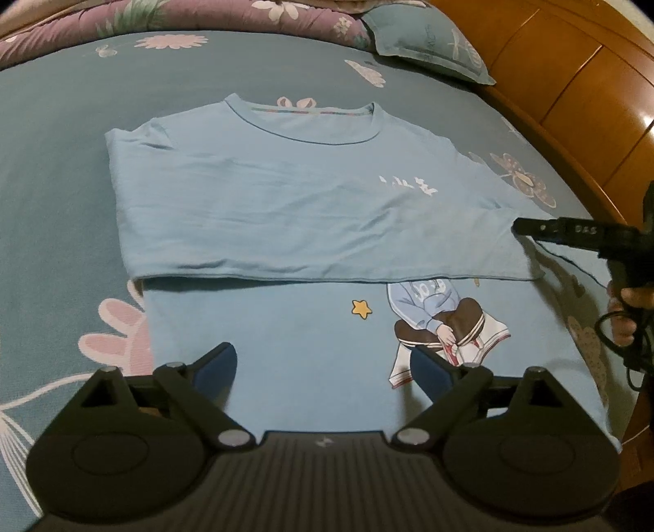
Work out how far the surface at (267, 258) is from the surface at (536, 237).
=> 27.4 cm.
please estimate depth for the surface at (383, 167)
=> 29.7 cm.
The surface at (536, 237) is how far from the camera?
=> 26.5 cm.
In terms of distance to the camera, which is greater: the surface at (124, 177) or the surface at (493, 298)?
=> The surface at (493, 298).
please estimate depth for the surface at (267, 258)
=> 18.8 cm.
